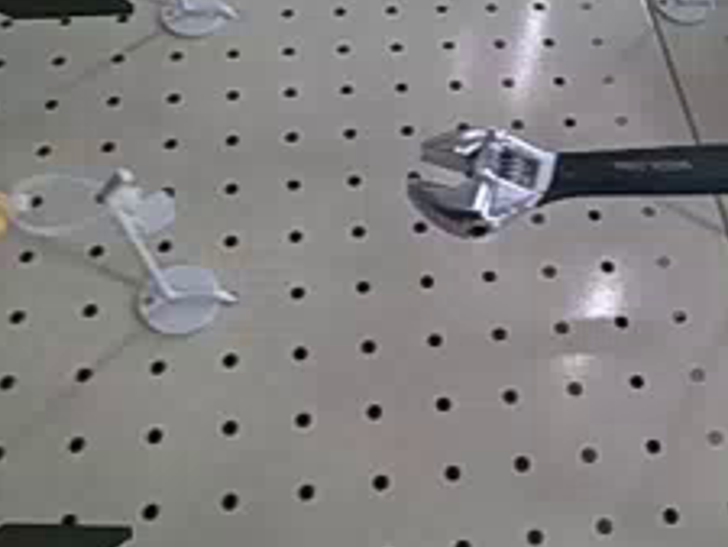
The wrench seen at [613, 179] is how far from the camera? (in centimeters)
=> 24.2
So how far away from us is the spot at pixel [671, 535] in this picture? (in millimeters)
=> 266
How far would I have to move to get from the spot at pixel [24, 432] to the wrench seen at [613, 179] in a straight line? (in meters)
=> 0.246
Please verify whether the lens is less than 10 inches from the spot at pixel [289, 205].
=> nope
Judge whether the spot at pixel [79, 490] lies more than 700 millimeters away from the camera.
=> nope
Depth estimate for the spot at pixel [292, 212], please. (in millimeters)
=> 340
